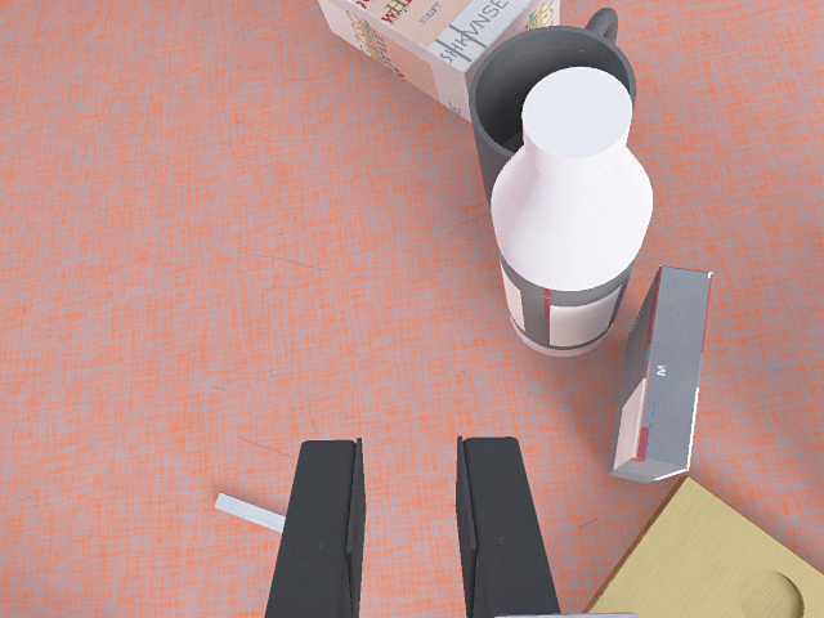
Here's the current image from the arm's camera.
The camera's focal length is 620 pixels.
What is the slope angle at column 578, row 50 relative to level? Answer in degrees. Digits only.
90
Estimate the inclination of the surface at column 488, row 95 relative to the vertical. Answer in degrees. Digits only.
0
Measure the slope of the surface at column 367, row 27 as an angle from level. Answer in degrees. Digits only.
90
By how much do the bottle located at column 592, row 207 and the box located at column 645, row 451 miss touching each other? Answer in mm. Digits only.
9
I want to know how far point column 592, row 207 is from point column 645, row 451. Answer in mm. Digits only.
87
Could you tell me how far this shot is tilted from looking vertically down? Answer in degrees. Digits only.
21
